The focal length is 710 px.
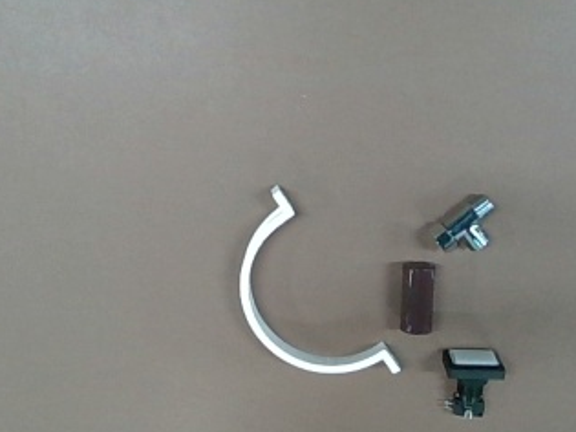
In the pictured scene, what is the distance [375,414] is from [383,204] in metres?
0.202

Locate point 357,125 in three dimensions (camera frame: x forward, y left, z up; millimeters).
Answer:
(628, -61, 80)

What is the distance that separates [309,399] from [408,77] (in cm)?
31.1

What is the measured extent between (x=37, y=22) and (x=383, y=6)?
0.992ft

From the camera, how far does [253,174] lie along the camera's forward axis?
0.638 m

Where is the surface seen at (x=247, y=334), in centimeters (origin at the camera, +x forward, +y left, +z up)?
(66.4, 3.8, -11.1)

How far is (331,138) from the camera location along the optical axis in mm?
631

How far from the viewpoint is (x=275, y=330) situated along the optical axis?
66.3 centimetres

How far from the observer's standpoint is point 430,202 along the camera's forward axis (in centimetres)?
63.8

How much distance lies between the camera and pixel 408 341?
2.169 ft

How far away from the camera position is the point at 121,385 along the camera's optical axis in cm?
67.6

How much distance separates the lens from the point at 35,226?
2.135ft

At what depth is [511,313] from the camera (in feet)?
2.146

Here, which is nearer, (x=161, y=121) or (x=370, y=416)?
(x=161, y=121)

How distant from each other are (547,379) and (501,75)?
0.933ft

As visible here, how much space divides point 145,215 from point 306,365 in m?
0.201

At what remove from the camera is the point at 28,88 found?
629 mm

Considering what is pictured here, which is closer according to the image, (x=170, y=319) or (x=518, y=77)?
(x=518, y=77)

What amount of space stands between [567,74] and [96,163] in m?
0.423

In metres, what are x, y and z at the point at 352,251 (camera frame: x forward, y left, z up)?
(0.648, -0.058, -0.033)
